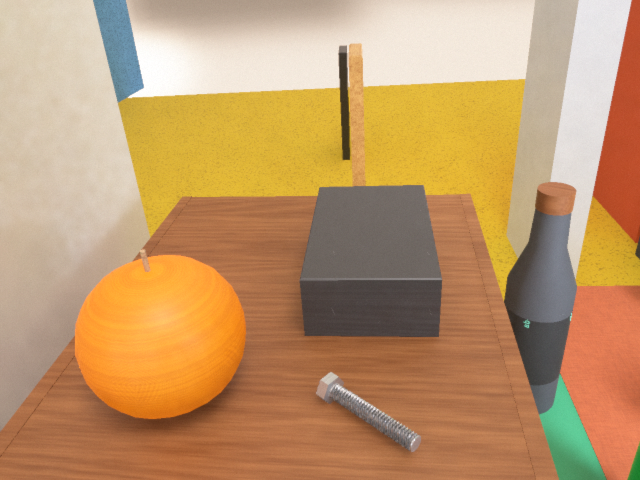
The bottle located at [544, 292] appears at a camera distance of 474 mm.
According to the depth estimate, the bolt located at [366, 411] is 245 mm from the camera.
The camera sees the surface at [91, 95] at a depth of 454 mm.
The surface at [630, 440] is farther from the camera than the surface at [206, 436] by 258 mm.
